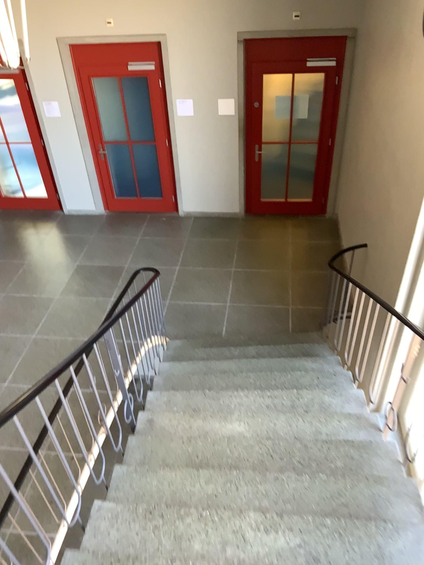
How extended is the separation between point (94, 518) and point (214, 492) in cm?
61

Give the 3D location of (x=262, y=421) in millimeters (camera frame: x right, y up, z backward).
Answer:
(344, -966, -3135)

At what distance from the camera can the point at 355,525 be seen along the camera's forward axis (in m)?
2.15

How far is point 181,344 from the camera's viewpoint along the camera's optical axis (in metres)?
4.72

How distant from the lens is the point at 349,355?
12.6 ft

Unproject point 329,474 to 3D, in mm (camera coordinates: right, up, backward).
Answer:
(651, -1093, -2600)

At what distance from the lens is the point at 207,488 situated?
247cm

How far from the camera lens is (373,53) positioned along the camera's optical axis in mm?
4543

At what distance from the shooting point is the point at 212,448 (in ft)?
9.39

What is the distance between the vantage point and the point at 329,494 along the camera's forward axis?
2418mm

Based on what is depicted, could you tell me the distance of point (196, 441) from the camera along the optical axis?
2936mm

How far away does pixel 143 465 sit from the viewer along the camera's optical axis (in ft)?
8.93

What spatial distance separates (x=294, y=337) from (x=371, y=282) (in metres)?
1.03

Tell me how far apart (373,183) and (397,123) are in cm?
75

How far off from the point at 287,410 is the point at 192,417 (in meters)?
0.66

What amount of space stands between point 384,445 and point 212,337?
7.35 ft

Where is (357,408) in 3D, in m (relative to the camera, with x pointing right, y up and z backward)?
(1.03, -0.93, -3.32)
